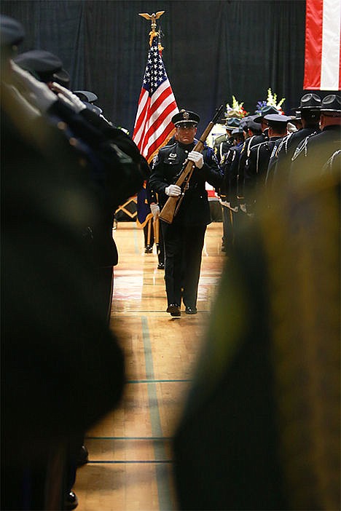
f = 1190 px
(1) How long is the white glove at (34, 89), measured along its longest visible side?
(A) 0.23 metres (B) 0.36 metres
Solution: (A) 0.23 metres
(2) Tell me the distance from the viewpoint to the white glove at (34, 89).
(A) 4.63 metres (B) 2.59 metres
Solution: (A) 4.63 metres
